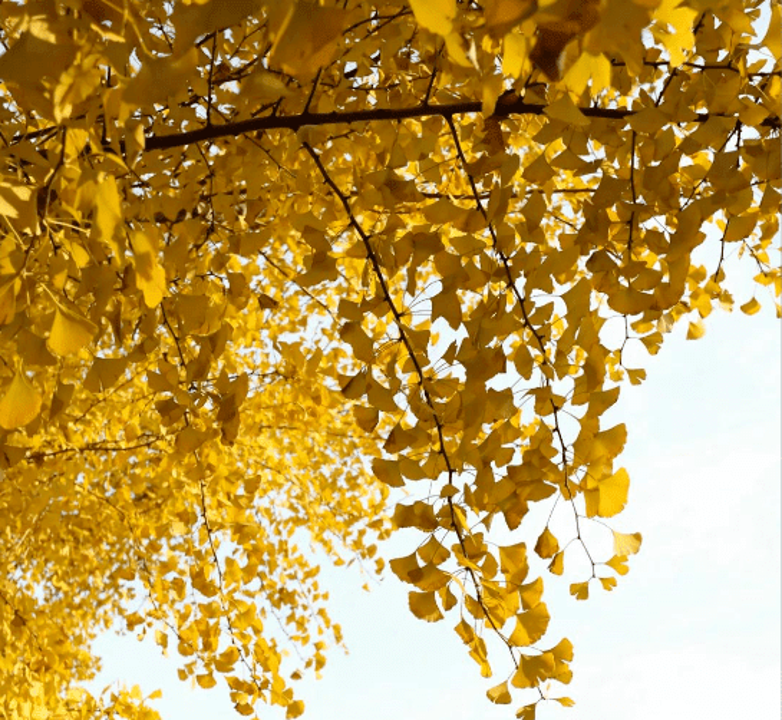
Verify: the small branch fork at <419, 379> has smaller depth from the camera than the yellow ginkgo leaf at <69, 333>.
Nope.
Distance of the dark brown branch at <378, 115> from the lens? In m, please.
Estimated at 1.852 m.
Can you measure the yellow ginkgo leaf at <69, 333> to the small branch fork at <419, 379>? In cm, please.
About 62.5 cm, straight-line.
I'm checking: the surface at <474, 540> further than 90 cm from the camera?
Yep.
